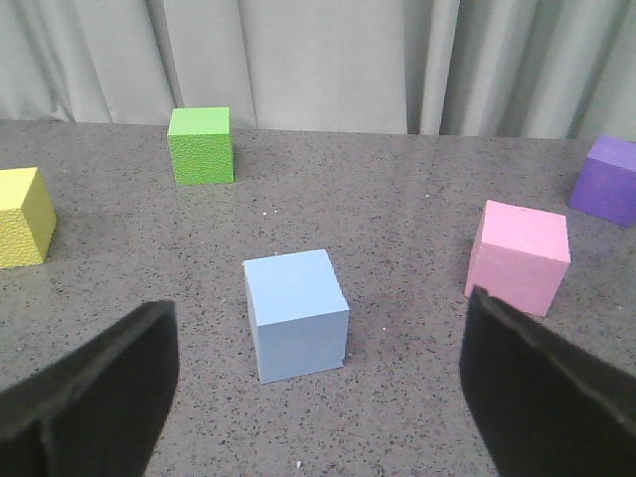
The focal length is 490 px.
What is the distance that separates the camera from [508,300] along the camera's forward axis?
1.278 ft

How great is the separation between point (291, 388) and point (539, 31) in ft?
1.70

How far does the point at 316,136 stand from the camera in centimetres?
61.9

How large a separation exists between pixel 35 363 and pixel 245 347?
14.4 cm

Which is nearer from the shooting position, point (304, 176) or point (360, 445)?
point (360, 445)

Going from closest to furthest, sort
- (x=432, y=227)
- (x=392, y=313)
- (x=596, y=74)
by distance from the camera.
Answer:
(x=392, y=313) < (x=432, y=227) < (x=596, y=74)

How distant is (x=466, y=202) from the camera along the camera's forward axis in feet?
1.68

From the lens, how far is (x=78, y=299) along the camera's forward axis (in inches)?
15.31

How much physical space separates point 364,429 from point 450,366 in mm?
81

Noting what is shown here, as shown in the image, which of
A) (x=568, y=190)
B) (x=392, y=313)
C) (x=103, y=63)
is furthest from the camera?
(x=103, y=63)

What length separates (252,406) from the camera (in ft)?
1.05

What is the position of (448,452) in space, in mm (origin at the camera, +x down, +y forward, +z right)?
(144, 299, 79)

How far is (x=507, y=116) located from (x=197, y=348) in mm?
511

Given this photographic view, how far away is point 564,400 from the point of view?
7.4 centimetres

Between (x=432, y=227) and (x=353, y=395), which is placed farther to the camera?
(x=432, y=227)

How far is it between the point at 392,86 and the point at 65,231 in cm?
39.5

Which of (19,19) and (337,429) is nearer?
(337,429)

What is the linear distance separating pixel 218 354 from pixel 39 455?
30.1 cm

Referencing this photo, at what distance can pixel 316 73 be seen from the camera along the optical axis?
23.49 inches

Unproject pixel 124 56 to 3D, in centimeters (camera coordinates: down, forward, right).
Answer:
(-18.7, 57.2, -22.6)

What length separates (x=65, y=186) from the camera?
0.52 meters

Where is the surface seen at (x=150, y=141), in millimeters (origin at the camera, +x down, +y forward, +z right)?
(-91, 597, -205)

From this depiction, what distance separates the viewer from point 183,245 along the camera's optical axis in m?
0.44
